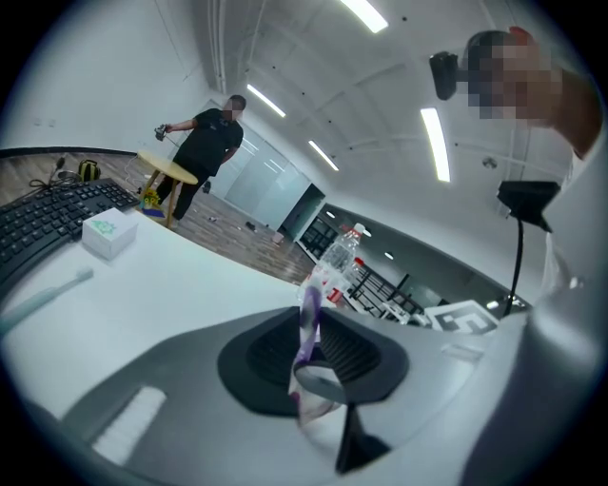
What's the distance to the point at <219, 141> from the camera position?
3.7 feet
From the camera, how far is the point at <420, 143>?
6.7 feet
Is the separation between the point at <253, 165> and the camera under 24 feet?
Yes
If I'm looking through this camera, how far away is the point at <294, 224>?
18.5 feet
